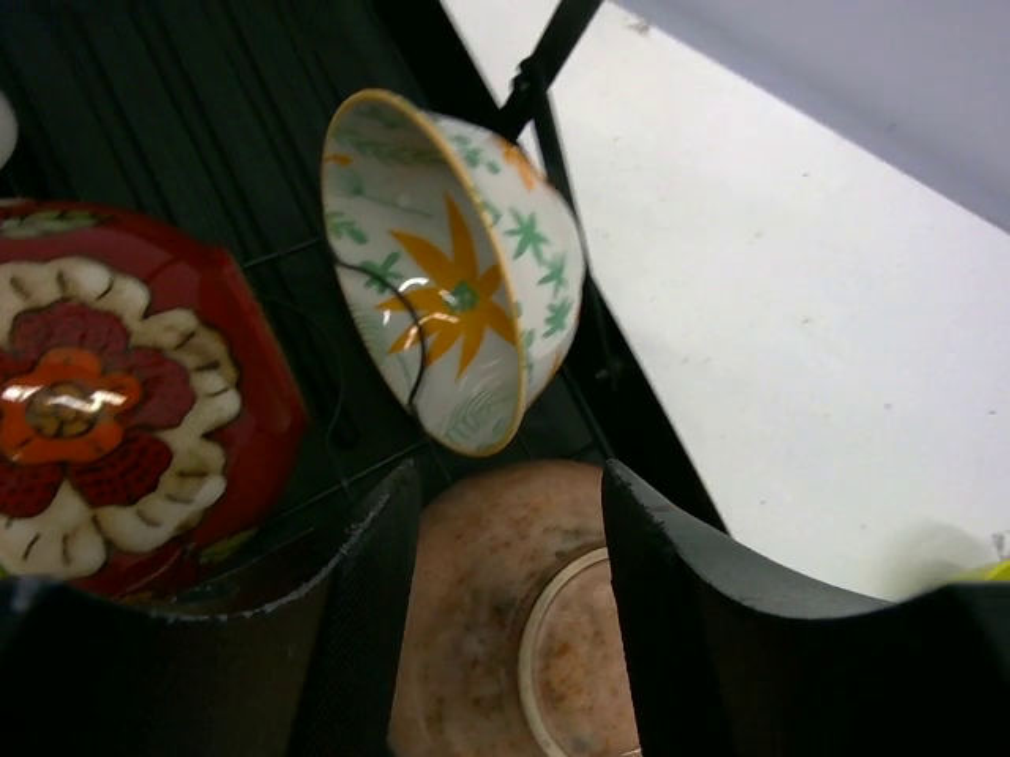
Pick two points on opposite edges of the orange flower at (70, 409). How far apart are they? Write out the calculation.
True span ≈ 2.3 cm
Endpoints: (70, 347), (70, 461)
Span in pixels = 461 − 347 = 114 px
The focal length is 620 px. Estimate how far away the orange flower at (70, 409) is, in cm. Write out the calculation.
Distance from the camera = focal length × true span ÷ span in pixels = 620 × 2.3 ÷ 114 = 12.5 cm
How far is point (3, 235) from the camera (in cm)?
12.7
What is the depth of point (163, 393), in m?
0.132
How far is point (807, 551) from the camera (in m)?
0.360
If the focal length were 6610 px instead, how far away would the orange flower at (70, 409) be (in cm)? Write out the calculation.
Distance from the camera = focal length × true span ÷ span in pixels = 6610 × 2.3 ÷ 114 = 133.4 cm
